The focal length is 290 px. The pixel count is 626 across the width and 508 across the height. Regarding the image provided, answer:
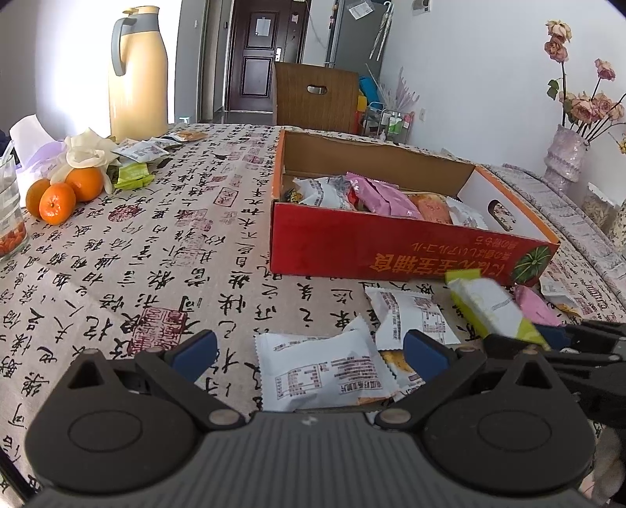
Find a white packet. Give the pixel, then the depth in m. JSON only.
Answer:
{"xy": [325, 371], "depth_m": 0.158}

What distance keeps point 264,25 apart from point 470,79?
3.761 m

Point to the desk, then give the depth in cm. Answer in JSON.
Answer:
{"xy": [137, 254], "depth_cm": 24.5}

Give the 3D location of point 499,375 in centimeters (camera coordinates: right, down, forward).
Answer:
(6.1, 3.7, 7.4)

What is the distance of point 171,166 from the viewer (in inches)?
16.25

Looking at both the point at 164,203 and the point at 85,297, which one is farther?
the point at 164,203

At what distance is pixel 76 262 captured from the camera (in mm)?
221

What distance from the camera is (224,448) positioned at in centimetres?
4.7

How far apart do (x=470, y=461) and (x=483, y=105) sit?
1609 millimetres

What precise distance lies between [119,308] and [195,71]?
3364 millimetres

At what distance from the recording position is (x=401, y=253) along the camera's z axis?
0.242 meters

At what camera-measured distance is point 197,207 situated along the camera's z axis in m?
0.324

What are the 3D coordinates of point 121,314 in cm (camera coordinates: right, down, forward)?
(-14.6, 4.2, 18.9)

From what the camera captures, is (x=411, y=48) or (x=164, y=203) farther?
(x=411, y=48)

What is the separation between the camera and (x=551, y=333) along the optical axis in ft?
0.562

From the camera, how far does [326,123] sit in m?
1.175

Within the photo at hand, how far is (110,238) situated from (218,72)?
4190 mm

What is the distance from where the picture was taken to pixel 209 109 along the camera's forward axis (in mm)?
3380

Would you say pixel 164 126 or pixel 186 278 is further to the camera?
pixel 164 126
